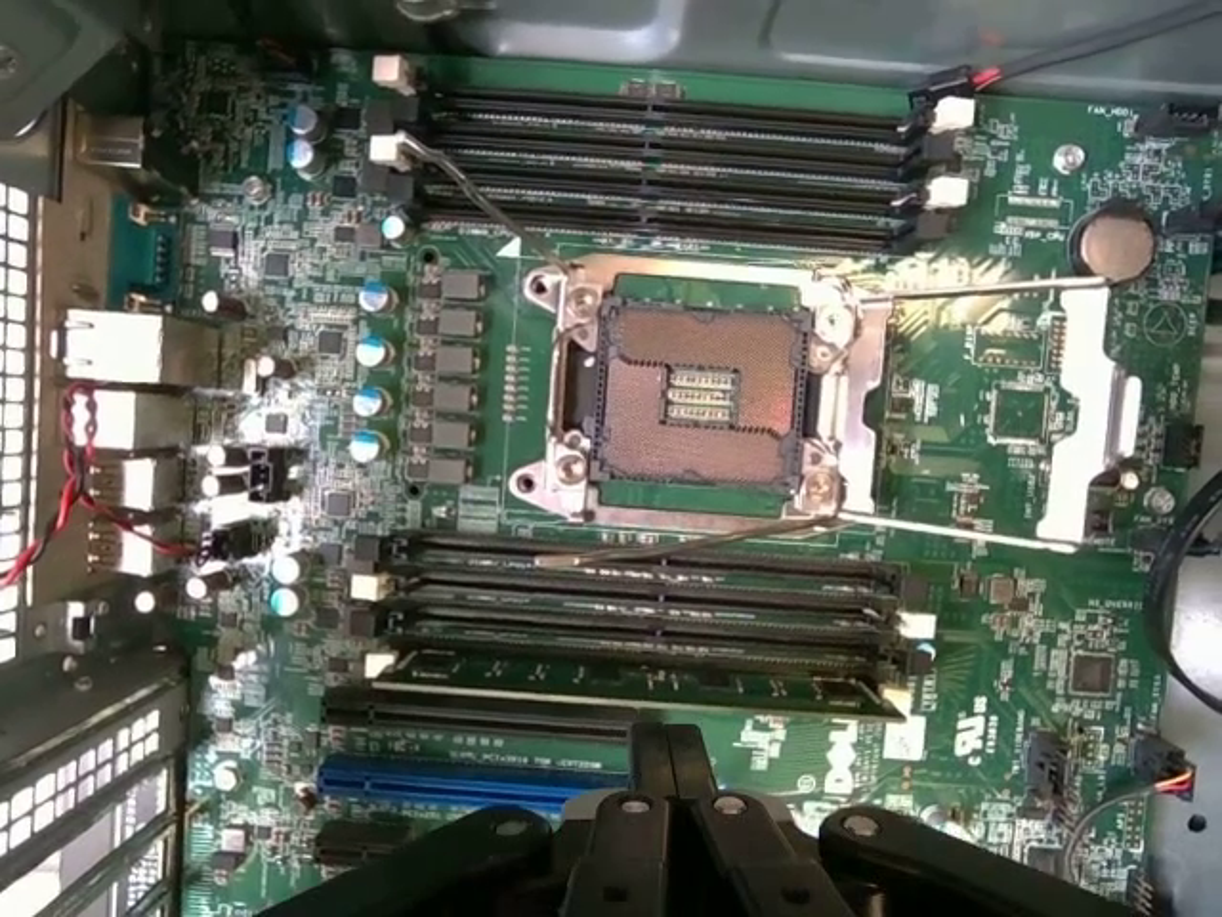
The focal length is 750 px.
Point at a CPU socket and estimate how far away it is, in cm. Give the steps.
Location: (673, 392)
Edges: (553, 385), (863, 407)
Size in the image = √((863 − 553)² + (407 − 385)²) = 311 px
True size ≈ 8.6 cm
Depth = focal length × true size / size in the image = 750 × 8.6 / 311 = 20.7 cm
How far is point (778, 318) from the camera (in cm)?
21.2
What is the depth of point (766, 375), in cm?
21.3
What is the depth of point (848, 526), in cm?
21.6
